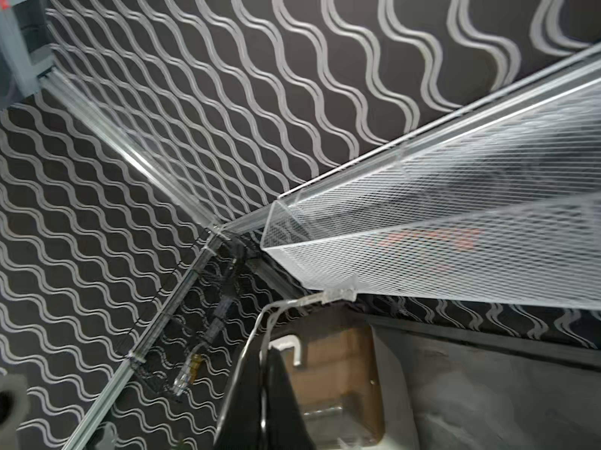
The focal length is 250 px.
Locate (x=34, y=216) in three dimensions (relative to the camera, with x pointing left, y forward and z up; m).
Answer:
(0.583, 0.484, 0.017)

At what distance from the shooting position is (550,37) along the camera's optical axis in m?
0.22

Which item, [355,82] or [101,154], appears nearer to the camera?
[355,82]

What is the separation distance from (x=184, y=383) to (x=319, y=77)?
23.04 inches

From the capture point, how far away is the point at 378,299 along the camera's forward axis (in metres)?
0.65

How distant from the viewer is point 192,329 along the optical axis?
0.67 metres

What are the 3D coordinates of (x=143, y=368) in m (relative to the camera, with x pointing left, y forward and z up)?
(0.383, 0.576, -0.327)

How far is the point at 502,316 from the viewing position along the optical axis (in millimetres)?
483

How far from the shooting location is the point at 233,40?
0.33 m

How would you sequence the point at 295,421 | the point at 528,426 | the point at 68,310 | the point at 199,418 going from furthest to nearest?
the point at 199,418
the point at 68,310
the point at 528,426
the point at 295,421

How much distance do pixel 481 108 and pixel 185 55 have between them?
1.303 feet

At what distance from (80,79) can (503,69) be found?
0.78 metres

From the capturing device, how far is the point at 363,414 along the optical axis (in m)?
0.38

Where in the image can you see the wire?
(258, 324)

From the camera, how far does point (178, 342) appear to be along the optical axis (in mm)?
638

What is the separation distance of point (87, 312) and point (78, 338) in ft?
0.17

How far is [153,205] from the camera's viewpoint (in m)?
0.65

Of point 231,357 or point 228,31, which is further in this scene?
point 231,357
